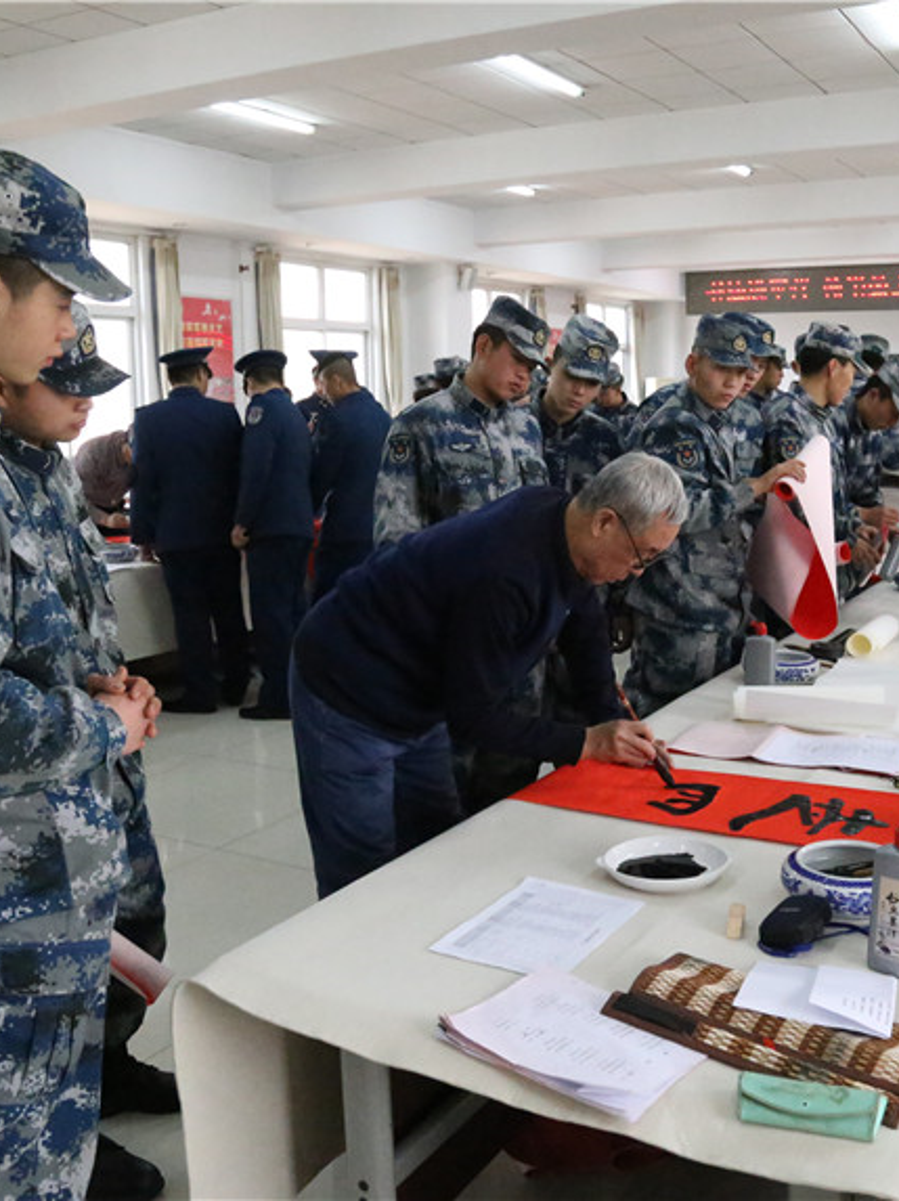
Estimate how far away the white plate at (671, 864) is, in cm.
175.5
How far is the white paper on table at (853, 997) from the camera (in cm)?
136.9
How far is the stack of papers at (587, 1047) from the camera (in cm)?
126.6
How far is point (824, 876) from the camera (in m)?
1.634
